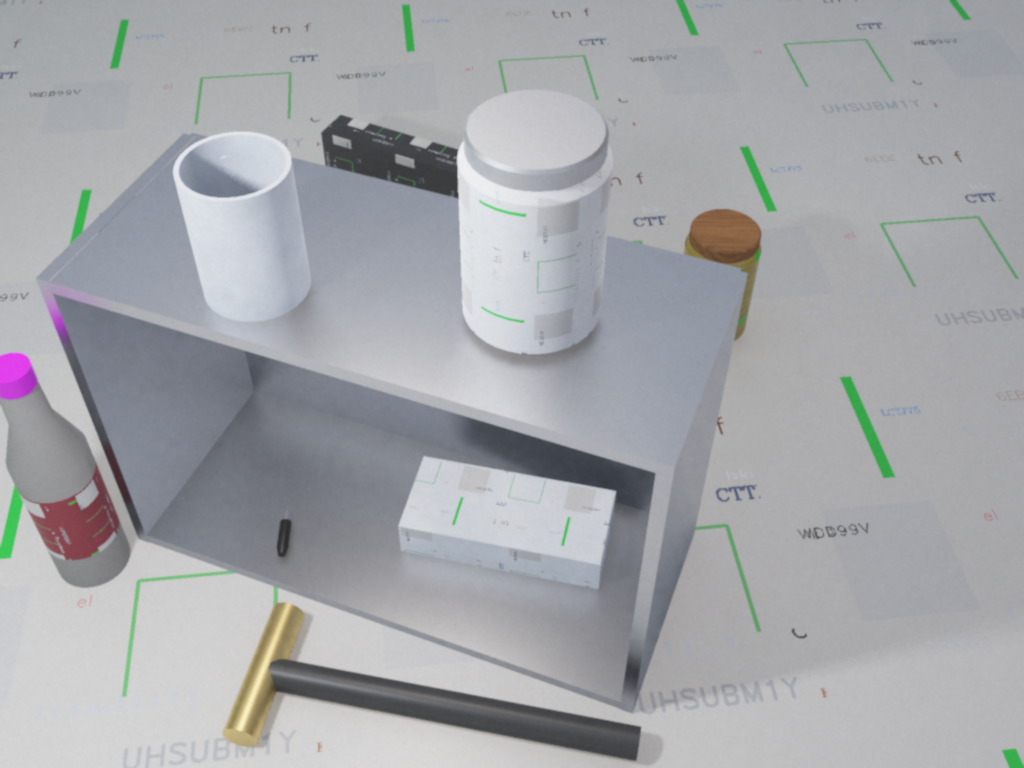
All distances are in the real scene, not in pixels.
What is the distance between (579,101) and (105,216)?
0.362 metres

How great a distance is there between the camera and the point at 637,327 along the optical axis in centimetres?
73.6

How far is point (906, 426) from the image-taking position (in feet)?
3.524

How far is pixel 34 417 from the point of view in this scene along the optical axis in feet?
2.691

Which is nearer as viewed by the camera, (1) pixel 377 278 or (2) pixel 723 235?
(1) pixel 377 278

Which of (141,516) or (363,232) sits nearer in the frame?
(363,232)

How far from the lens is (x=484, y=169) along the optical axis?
628 mm

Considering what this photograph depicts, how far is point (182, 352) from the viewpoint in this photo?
3.105 ft

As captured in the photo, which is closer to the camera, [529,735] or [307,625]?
[529,735]

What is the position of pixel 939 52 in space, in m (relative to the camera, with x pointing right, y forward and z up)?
(0.573, 1.533, 0.444)

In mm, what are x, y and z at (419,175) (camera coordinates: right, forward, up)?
(-98, 1208, 220)

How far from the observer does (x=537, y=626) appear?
0.912 m

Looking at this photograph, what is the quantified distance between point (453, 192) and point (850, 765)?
677 millimetres

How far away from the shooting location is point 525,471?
101.6cm

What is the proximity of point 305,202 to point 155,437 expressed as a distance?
25.7cm

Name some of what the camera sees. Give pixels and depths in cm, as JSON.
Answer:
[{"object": "plug", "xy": [284, 535], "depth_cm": 96.0}, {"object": "hammer", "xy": [404, 700], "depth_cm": 85.3}]

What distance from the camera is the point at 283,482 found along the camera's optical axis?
101.1 cm

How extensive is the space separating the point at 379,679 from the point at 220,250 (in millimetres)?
357
